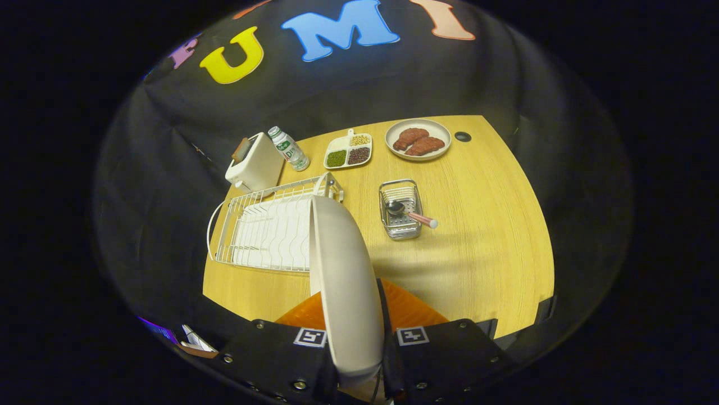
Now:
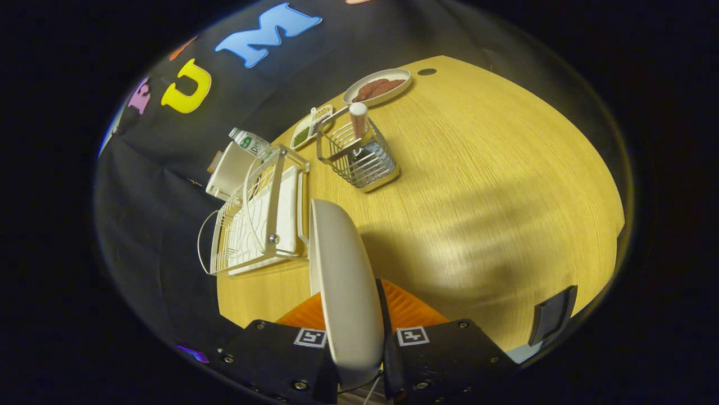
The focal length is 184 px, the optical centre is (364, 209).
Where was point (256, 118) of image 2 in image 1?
[291, 115]
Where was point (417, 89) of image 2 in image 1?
[449, 157]
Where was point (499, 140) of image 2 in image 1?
[487, 229]
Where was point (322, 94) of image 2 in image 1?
[362, 117]
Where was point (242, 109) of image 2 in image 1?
[280, 100]
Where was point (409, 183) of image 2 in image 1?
[423, 242]
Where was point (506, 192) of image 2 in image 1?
[475, 263]
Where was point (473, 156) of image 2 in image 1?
[466, 236]
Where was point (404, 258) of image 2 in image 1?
[408, 286]
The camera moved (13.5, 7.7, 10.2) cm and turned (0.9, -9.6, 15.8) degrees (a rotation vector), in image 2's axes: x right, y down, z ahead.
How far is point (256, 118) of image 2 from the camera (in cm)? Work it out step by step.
Match in image 1: (291, 115)
Lens distortion: too large to triangulate
Depth by eye ≈ 55.1 cm
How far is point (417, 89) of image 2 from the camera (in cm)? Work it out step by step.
Match in image 1: (449, 157)
Lens distortion: too large to triangulate
Depth by eye ≈ 30.1 cm
